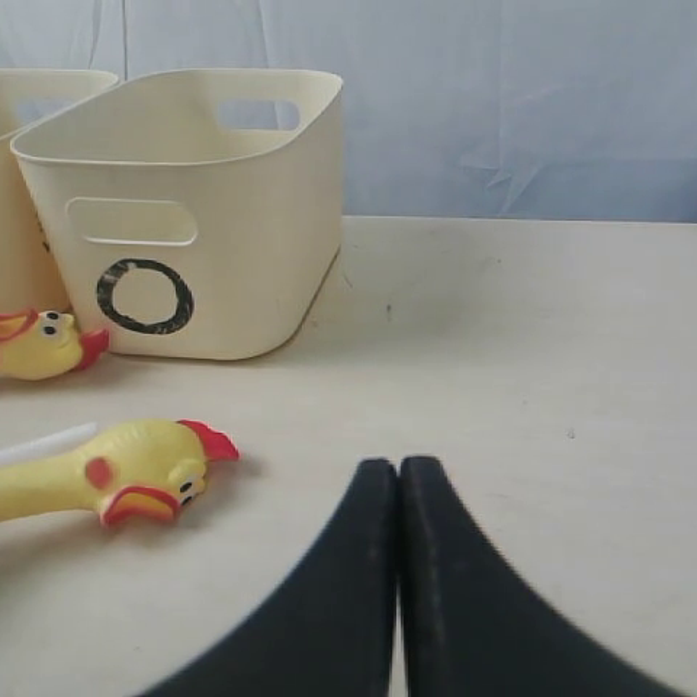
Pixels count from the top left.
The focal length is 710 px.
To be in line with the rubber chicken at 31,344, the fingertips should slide 224 millimetres to the left.
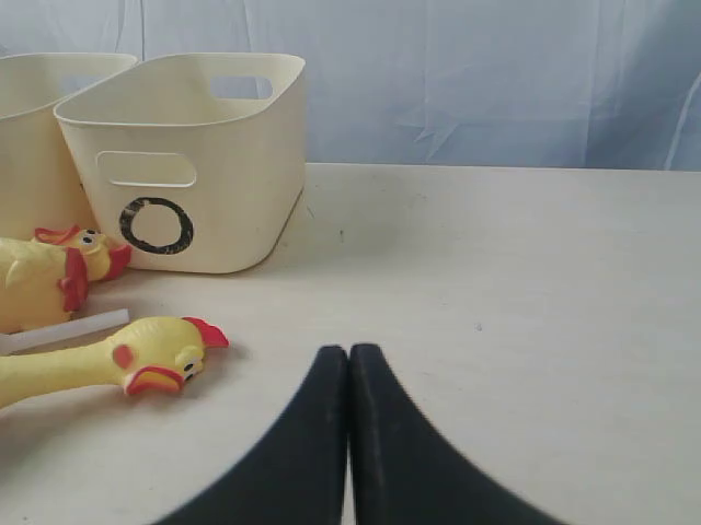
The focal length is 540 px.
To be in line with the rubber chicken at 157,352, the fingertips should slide 121 millimetres to the left.
